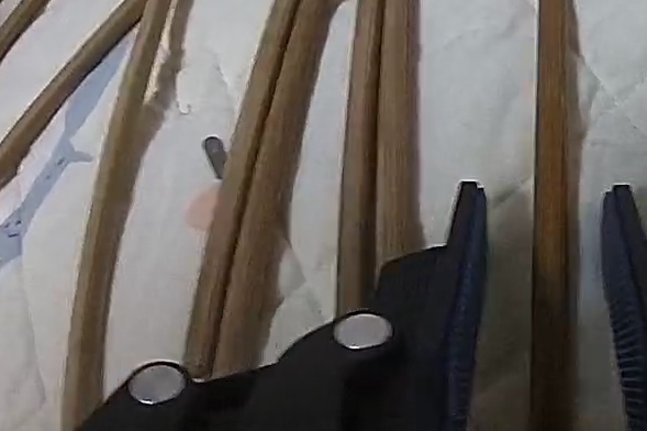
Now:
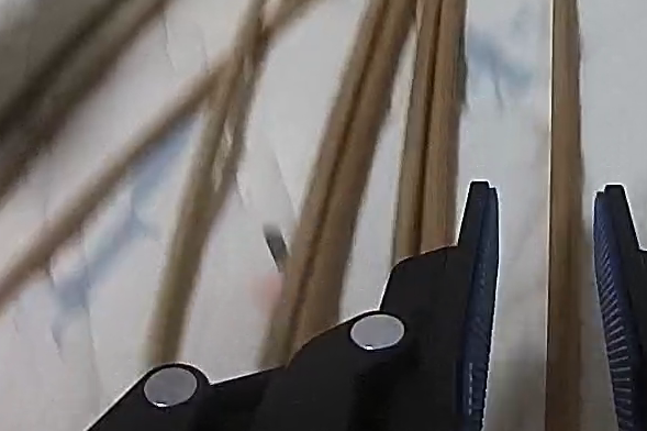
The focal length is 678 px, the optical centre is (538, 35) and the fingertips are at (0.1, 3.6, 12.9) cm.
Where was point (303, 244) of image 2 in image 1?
[245, 147]
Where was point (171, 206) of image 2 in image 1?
[104, 127]
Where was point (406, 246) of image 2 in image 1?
[360, 138]
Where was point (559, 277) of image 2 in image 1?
[549, 165]
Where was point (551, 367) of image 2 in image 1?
[543, 266]
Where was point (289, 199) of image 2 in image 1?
[230, 100]
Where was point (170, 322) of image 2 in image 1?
[101, 252]
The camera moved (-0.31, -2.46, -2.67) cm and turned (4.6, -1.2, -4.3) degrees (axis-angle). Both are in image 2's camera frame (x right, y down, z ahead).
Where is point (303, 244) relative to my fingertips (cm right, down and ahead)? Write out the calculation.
In image 1: (245, 147)
Lens distortion: too large to triangulate
Estimated depth ≈ 17.2 cm
Right of the camera ≈ -6.4 cm
Down from the camera ≈ 5.7 cm
From the fingertips = (right, down, depth) - fingertips = (-6.4, 5.7, 17.2) - (0.1, 3.6, 12.9) = (-6.5, 2.1, 4.3) cm
Between the fingers? no
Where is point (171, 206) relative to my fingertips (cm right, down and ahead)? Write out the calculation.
In image 1: (104, 127)
Lens distortion: too large to triangulate
Estimated depth ≈ 18.7 cm
Right of the camera ≈ -11.6 cm
Down from the camera ≈ 5.4 cm
From the fingertips = (right, down, depth) - fingertips = (-11.6, 5.4, 18.7) - (0.1, 3.6, 12.9) = (-11.7, 1.8, 5.8) cm
Between the fingers? no
